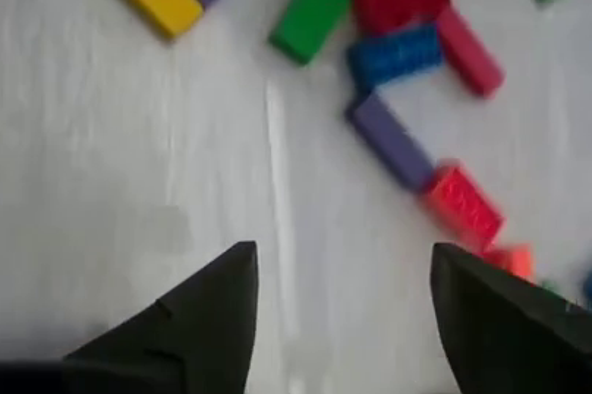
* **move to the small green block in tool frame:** Left 0.001 m, up 0.052 m, forward 0.235 m
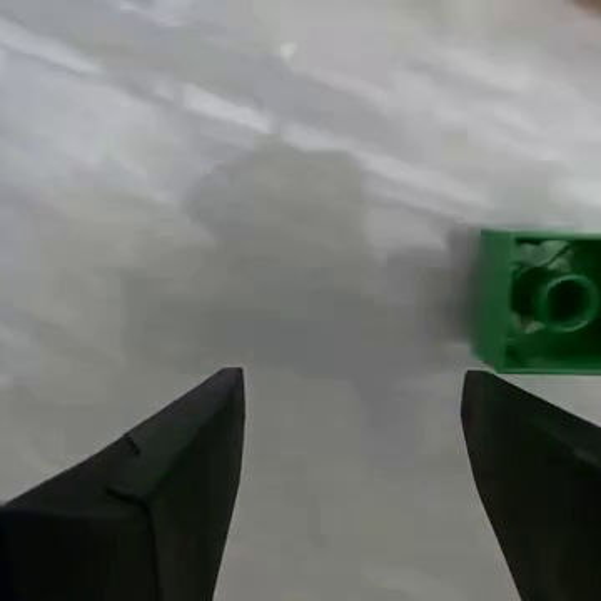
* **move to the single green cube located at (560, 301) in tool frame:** Right 0.048 m, up 0.012 m, forward 0.022 m
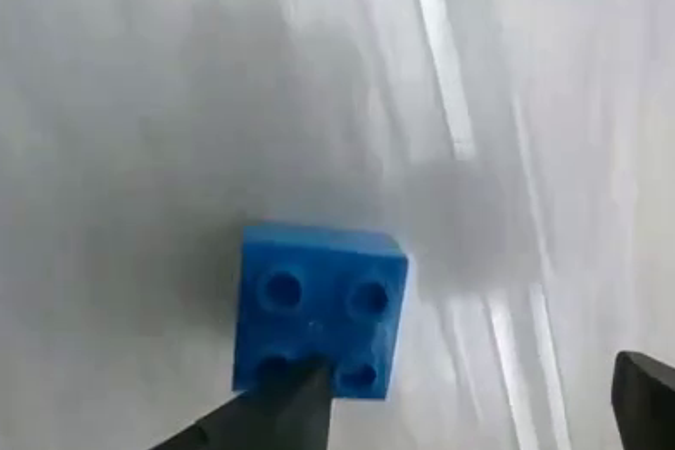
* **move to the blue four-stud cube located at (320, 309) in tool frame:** Left 0.028 m, up 0.014 m, forward 0.004 m
